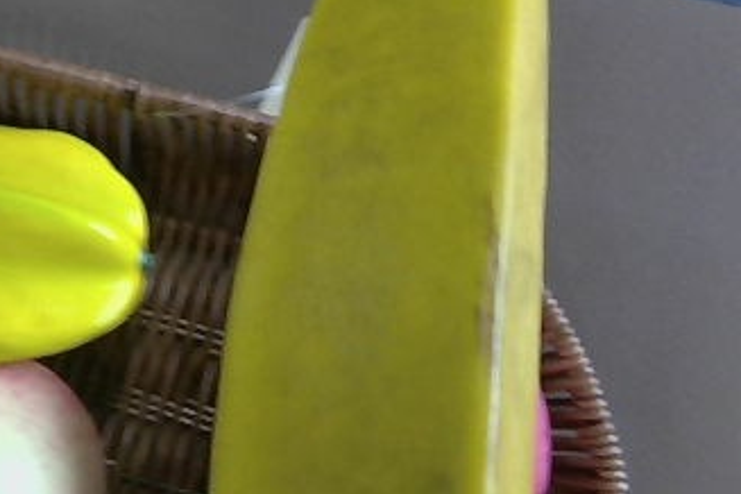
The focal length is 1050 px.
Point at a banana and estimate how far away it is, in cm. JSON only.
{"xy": [372, 463], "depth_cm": 12.2}
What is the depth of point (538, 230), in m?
0.13
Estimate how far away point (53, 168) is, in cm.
28.4
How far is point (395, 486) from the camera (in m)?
0.12
